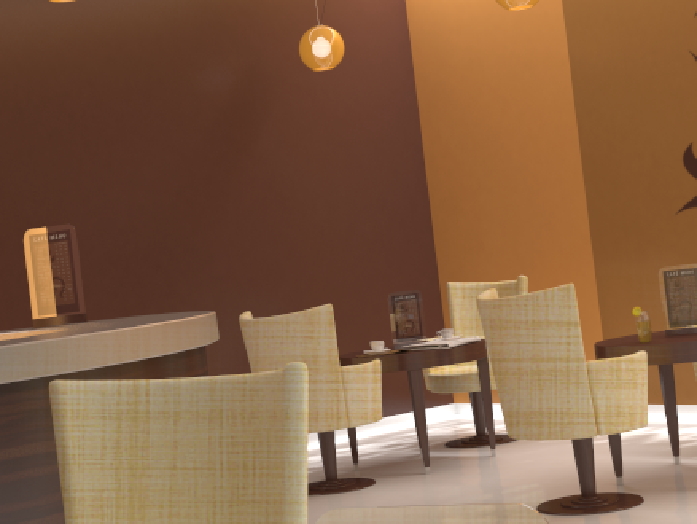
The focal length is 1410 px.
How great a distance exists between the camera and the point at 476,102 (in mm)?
10022

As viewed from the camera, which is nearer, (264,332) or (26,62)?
(264,332)

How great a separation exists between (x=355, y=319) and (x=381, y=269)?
0.43 metres

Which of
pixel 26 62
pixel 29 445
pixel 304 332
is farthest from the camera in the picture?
pixel 26 62

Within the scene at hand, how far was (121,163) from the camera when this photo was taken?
8710 mm

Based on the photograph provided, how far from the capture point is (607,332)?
9.28m

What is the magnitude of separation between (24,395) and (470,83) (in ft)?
21.8

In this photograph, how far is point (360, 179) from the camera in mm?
10099

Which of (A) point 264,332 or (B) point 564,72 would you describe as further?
(B) point 564,72

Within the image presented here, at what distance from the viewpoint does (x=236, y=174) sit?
9.37 metres

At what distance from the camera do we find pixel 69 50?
8473 mm

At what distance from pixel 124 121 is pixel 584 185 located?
3016mm

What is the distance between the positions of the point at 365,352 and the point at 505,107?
255cm

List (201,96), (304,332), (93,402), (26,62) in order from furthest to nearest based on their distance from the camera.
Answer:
(201,96) → (26,62) → (304,332) → (93,402)

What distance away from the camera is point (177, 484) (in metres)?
3.29

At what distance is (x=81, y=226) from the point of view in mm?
8417

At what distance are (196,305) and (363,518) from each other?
8.01 m

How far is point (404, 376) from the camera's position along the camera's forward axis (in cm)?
1022

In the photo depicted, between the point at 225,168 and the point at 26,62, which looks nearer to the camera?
the point at 26,62

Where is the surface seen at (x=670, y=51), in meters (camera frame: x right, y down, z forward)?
(1.96, -1.28, 8.67)

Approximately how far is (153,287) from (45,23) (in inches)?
68.8

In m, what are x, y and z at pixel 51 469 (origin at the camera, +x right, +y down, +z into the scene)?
(-0.82, 0.57, 3.88)

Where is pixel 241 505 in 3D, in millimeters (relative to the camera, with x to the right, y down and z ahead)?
(-245, 555, 3209)
